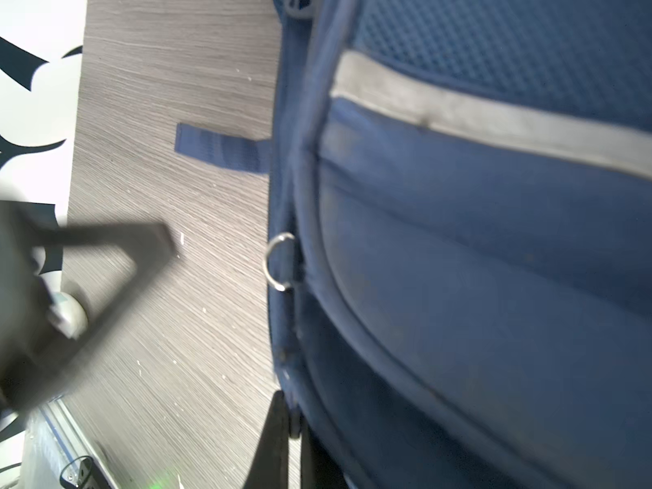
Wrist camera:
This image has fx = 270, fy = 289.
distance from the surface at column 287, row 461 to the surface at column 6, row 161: 539 millimeters.
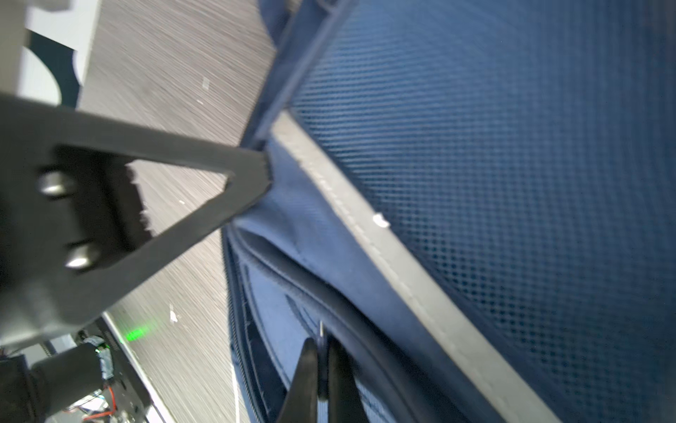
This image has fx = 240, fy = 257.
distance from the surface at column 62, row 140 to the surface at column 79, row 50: 476 millimeters.
